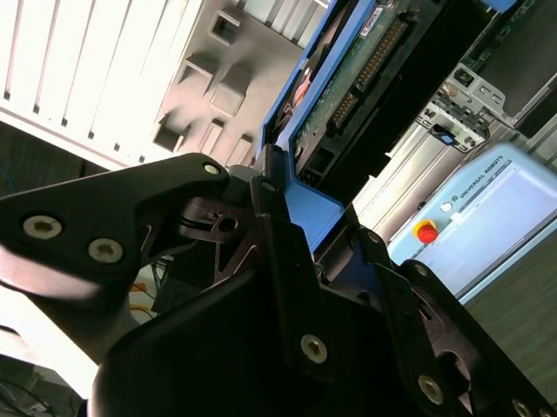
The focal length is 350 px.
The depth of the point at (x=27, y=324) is 6.8 centimetres.
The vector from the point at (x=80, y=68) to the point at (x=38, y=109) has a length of 9.6 centimetres.
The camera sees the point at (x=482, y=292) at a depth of 182.2 centimetres.
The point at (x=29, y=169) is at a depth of 145.6 centimetres.
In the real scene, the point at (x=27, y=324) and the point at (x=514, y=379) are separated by 11.7 centimetres, point to point.
